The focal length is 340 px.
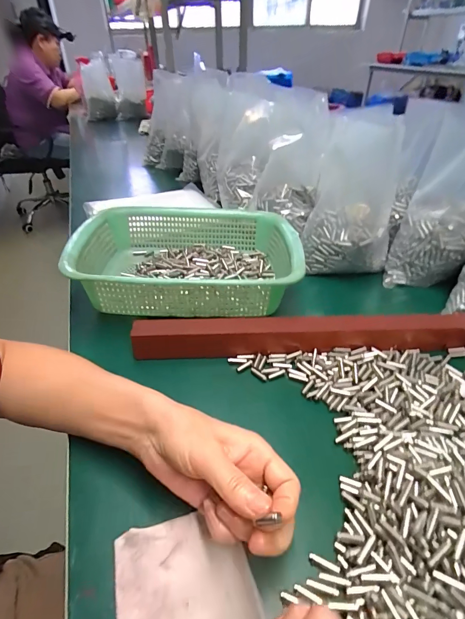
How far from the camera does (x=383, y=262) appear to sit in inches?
21.08

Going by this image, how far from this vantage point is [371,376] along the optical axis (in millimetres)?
368

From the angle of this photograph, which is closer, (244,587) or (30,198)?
(244,587)

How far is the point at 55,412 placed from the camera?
291 mm

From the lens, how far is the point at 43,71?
1.80 meters

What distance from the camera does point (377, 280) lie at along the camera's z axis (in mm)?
540

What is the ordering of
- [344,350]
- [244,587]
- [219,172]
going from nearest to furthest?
1. [244,587]
2. [344,350]
3. [219,172]

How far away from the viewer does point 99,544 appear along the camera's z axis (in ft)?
0.79

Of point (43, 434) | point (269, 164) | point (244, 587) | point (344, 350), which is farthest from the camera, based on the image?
point (269, 164)

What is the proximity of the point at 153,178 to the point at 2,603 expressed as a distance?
3.122 feet

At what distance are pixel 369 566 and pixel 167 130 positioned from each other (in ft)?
3.33

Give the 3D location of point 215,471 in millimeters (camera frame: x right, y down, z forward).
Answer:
(-10, 99, 207)

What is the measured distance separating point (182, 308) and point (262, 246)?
209mm

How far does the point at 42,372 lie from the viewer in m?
0.30

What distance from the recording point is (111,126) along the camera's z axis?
4.667 feet

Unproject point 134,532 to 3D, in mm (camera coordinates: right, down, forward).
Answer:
(-70, 159, 242)

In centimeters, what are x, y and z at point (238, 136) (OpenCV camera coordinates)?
(1.1, -33.6, 65.8)

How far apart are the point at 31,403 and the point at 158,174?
2.752 feet

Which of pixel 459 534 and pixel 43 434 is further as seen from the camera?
pixel 43 434

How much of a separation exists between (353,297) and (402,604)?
0.41 meters

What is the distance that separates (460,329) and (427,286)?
0.481 ft

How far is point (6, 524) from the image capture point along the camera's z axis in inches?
17.76

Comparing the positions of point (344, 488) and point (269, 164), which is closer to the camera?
point (344, 488)
